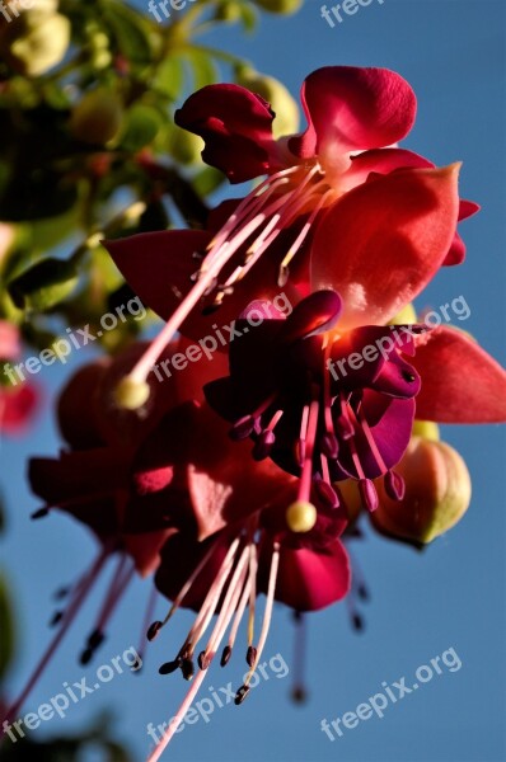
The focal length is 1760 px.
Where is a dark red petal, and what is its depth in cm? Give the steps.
Pixel: (176, 273)
Opposite edges: (104, 245), (295, 301)
Span in the image = sqrt((295 - 104)**2 + (301 - 245)**2) = 199 px
Real span ~ 3.1 cm
Depth = focal length * real span / span in the image = 1760 * 3.1 / 199 = 27.4 cm
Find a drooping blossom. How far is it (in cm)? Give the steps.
Pixel: (295, 201)
Opposite edges: (132, 287), (412, 122)
Span in the image = sqrt((412 - 132)**2 + (287 - 122)**2) = 325 px
Real span ~ 5.1 cm
Depth = focal length * real span / span in the image = 1760 * 5.1 / 325 = 27.6 cm
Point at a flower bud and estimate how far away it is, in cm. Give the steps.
Pixel: (425, 493)
Opposite edges: (398, 537), (453, 448)
Span in the image = sqrt((453 - 398)**2 + (537 - 448)**2) = 105 px
Real span ~ 1.7 cm
Depth = focal length * real span / span in the image = 1760 * 1.7 / 105 = 28.5 cm
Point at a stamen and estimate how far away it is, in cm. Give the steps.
Pixel: (265, 622)
Opposite edges: (240, 702), (279, 544)
Span in the image = sqrt((279 - 240)**2 + (702 - 544)**2) = 163 px
Real span ~ 2.6 cm
Depth = focal length * real span / span in the image = 1760 * 2.6 / 163 = 28.1 cm
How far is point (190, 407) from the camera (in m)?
0.28
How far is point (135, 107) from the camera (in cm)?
33.6
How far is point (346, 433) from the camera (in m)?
0.27
